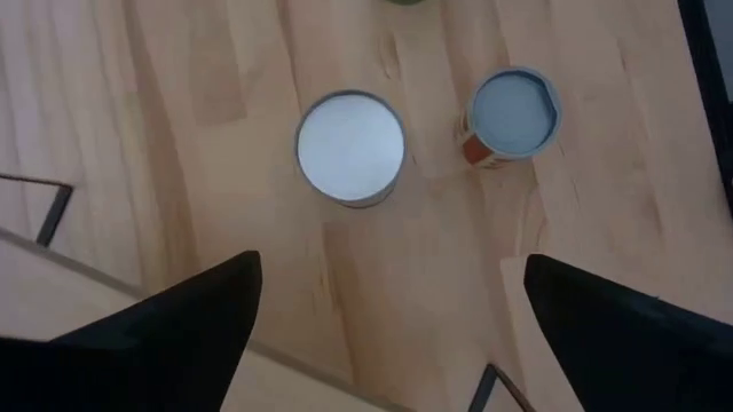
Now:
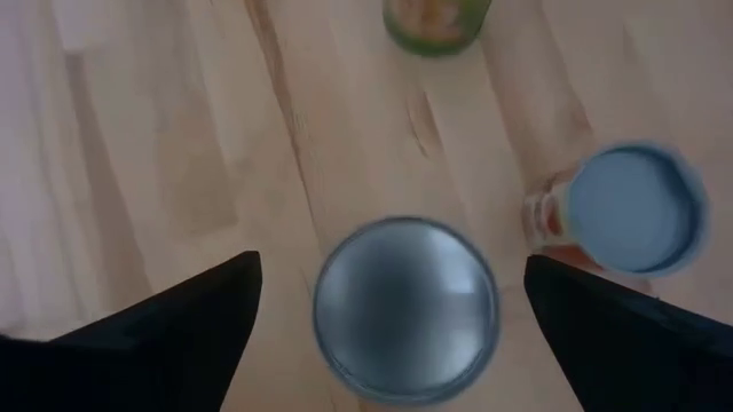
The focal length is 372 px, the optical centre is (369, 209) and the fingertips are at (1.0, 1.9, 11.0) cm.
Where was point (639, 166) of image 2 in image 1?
[521, 85]
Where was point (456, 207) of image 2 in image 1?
[407, 117]
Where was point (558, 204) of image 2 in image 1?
[468, 110]
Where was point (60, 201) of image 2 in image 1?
[113, 95]
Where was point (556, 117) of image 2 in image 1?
[485, 57]
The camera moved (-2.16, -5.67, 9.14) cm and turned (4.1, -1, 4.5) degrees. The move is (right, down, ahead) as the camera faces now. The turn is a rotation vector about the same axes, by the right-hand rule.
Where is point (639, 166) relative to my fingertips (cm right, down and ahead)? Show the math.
Same point in image 1: (521, 85)
Lens distortion: small
With the camera's turn undone = (521, 85) rotated by (-4.1, 1, -4.5) degrees = (516, 102)
Disparity in x = 516 - 639 = -123 px
Pixels from centre = 516 - 369 = 147 px
Depth = (focal length · move right - pixels from centre · move ahead) / disparity = (372 · (-2.16) - 147 · 9.14) / (-123) = (-803.52 - 1343.58) / (-123) = -2147.1 / (-123) = 17.5 cm
Right of the camera ≈ 12.9 cm
Down from the camera ≈ -2.0 cm
From the fingertips = (right, down, depth) - fingertips = (12.9, -2.0, 17.5) - (1.0, 1.9, 11.0) = (11.9, -3.9, 6.5) cm
Between the fingers? no
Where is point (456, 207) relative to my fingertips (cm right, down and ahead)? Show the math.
Same point in image 1: (407, 117)
Lens distortion: small
With the camera's turn undone = (407, 117) rotated by (-4.1, 1, -4.5) degrees = (407, 142)
Disparity in y = 142 - 207 = -65 px
Pixels from centre = 142 - 209 = -67 px
Depth = (focal length · move down - pixels from centre · move ahead) / disparity = (372 · (-5.67) - (-67) · 9.14) / (-65) = (-2109.24 - (-612.38)) / (-65) = -1496.86 / (-65) = 23.0 cm
Right of the camera = (x - centre x) · depth / focal length = (456 - 369) · 23.0 / 372 = 5.4 cm
Down from the camera = (y - centre y) · depth / focal length = (207 - 209) · 23.0 / 372 = -0.1 cm
From the fingertips = (right, down, depth) - fingertips = (5.4, -0.1, 23.0) - (1.0, 1.9, 11.0) = (4.4, -2.0, 12.0) cm
Between the fingers? no
